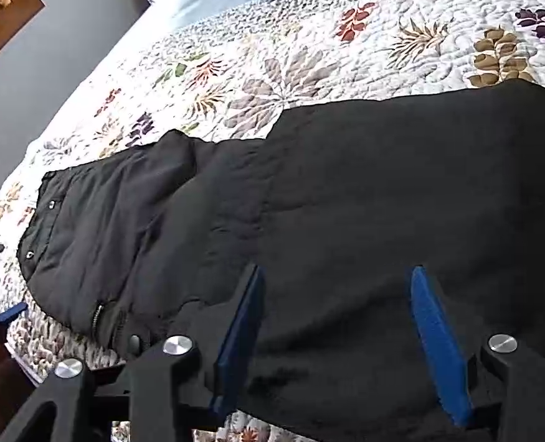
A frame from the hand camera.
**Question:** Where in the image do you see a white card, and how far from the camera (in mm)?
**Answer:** white card not found

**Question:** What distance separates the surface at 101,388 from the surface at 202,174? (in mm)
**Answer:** approx. 308 mm

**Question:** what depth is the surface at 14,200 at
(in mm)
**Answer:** approx. 743 mm

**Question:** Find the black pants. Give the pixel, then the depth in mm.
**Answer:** 400,223, 190 mm

